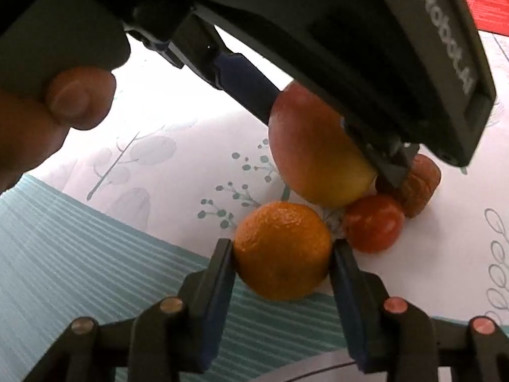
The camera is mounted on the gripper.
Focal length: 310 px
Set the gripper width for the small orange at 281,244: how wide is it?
Approx. 37 mm.
